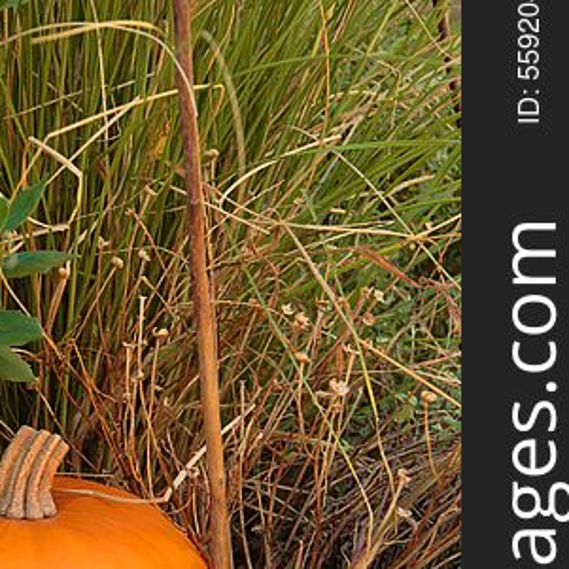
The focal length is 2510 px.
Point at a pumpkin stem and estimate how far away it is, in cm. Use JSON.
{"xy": [27, 477], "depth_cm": 143.0}
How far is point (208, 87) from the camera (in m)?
1.543
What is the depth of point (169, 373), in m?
1.618
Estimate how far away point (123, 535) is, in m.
1.426
